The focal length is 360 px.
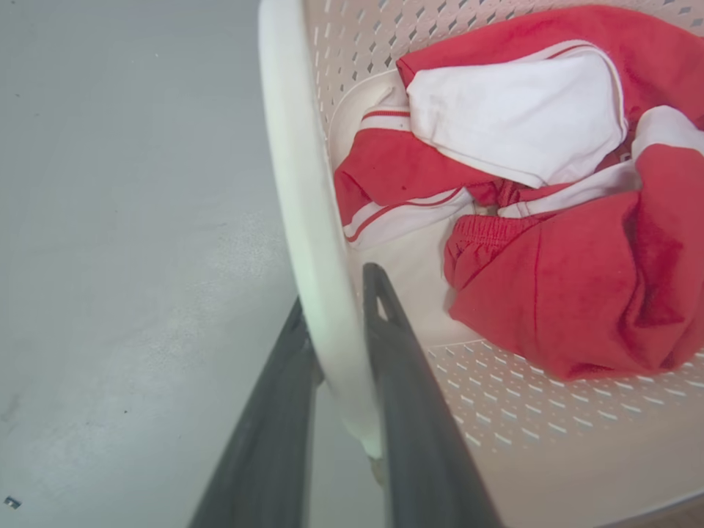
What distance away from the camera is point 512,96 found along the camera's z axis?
0.22 metres

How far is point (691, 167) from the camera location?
0.667 feet

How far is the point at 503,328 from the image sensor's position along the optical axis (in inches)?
9.35

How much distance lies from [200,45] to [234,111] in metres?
0.06

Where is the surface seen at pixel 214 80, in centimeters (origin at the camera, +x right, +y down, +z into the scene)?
(-10.7, -14.3, 27.2)

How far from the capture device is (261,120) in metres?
0.27

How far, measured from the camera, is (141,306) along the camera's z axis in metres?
0.26

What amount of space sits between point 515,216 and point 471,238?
3.2cm

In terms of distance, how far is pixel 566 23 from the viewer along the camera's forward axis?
223 millimetres

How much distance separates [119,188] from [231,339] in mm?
141

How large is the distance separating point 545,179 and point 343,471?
0.831 ft

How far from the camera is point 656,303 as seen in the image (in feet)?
0.65

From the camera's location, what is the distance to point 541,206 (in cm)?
23.2

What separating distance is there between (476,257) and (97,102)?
1.012 ft

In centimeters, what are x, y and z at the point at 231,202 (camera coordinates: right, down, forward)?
(-9.1, -4.6, 27.0)

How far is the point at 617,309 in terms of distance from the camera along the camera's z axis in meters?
0.20

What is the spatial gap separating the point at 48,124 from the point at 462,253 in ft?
1.08

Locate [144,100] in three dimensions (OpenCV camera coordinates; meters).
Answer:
(-0.160, -0.126, 0.270)
